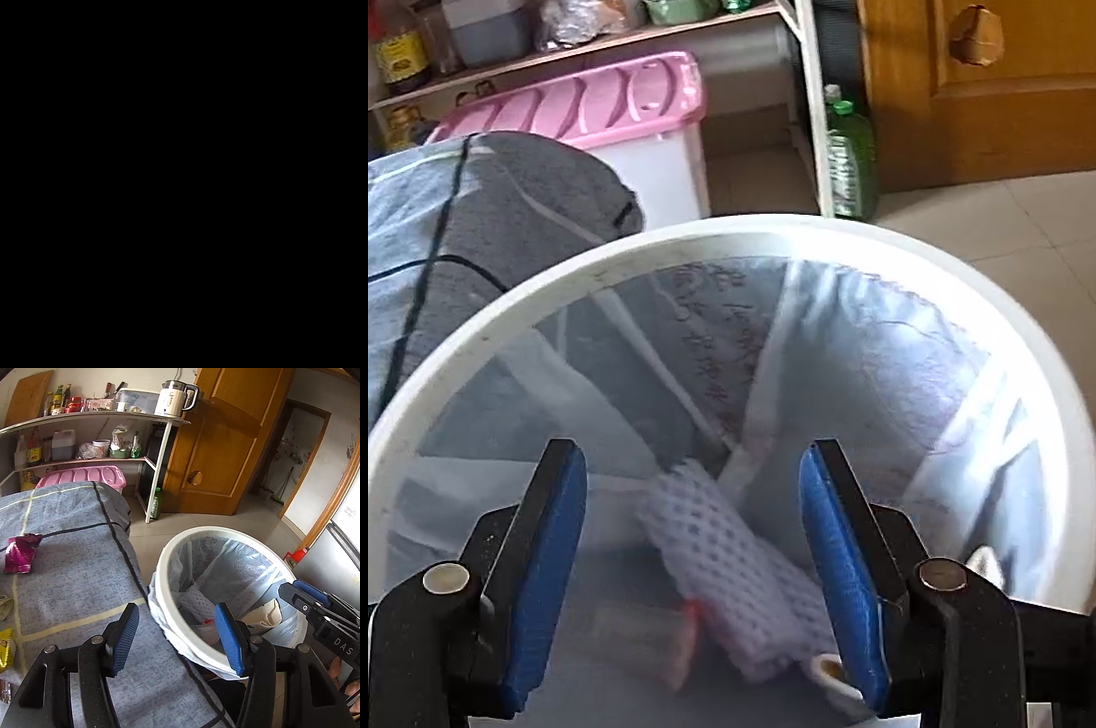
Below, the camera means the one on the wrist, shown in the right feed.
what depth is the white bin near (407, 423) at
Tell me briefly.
Roughly 217 mm.

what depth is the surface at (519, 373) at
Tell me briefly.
Roughly 261 mm.

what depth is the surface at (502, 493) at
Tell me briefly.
Roughly 250 mm.

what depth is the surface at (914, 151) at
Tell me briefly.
Roughly 1180 mm.

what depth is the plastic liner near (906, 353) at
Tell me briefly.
Roughly 250 mm.

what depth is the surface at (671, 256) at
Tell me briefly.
Roughly 272 mm.

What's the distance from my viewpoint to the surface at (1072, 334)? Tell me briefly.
Roughly 913 mm.

